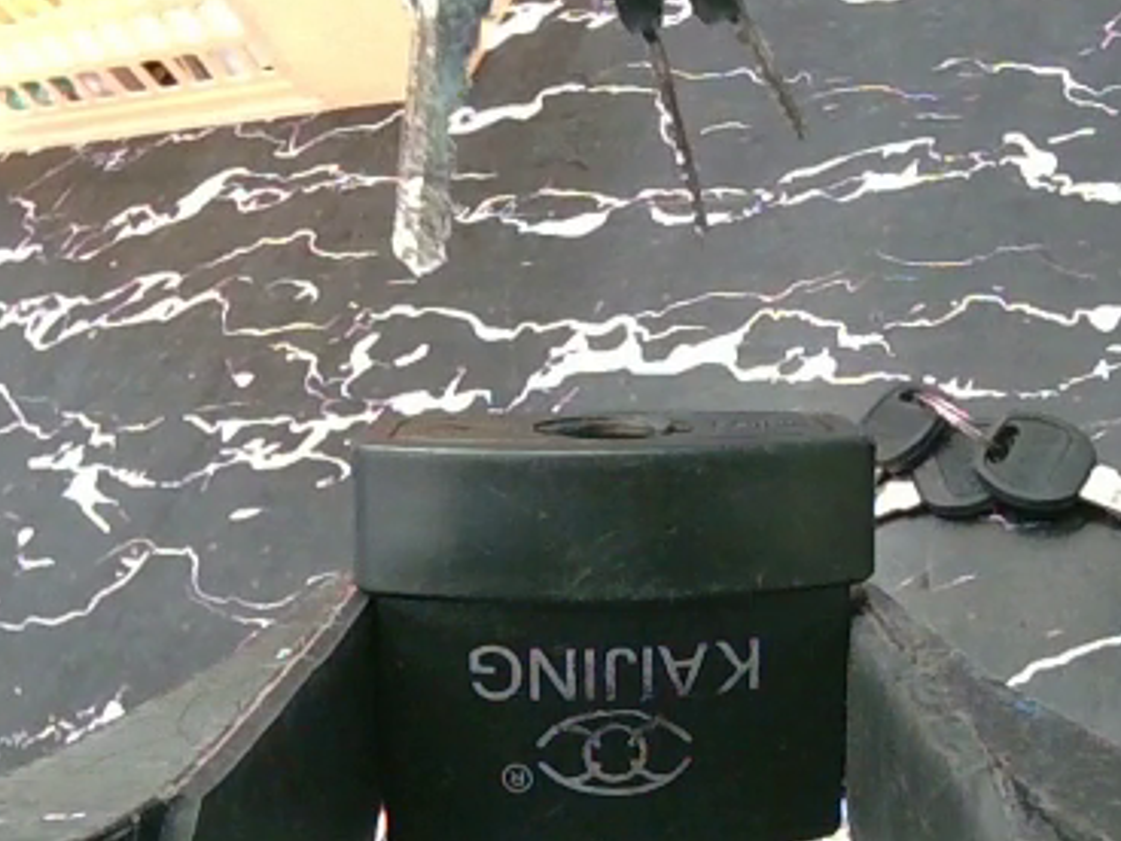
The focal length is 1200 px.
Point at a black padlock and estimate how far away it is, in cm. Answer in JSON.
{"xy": [613, 595], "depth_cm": 12.3}
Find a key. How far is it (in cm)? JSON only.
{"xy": [1040, 464], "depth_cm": 25.3}
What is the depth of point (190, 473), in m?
0.381
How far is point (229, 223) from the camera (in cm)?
45.9
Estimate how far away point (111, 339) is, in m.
0.445
